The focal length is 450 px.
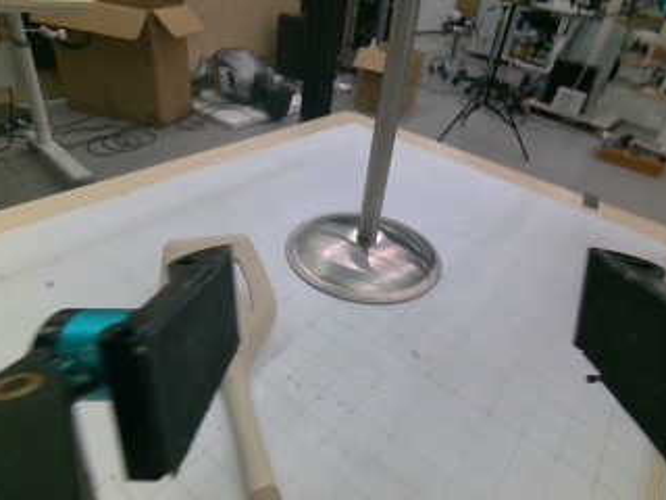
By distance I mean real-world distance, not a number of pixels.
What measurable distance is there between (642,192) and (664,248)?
228.2 cm

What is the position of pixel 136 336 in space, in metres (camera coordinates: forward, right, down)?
(0.064, -0.027, 0.012)

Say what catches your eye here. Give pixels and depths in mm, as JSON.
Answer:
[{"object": "spatula", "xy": [246, 417], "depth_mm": 274}, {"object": "stand", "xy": [365, 255], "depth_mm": 424}]

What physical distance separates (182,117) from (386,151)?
2293mm

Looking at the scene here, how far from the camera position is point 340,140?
67.6 centimetres

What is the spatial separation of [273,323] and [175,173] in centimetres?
27.3

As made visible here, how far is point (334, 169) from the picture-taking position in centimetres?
59.0

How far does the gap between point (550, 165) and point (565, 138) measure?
636 mm

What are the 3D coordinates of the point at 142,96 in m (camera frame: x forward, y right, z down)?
(2.225, -0.911, -0.736)

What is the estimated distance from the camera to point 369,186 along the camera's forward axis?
1.295ft

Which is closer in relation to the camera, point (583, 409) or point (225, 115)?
point (583, 409)

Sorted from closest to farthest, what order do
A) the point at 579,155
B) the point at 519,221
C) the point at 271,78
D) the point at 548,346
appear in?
the point at 548,346, the point at 519,221, the point at 271,78, the point at 579,155

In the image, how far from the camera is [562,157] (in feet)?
8.778

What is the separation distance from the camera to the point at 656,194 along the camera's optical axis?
2379mm

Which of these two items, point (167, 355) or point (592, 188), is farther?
point (592, 188)

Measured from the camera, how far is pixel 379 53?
8.835 feet

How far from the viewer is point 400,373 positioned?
31.8 centimetres

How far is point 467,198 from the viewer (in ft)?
1.862
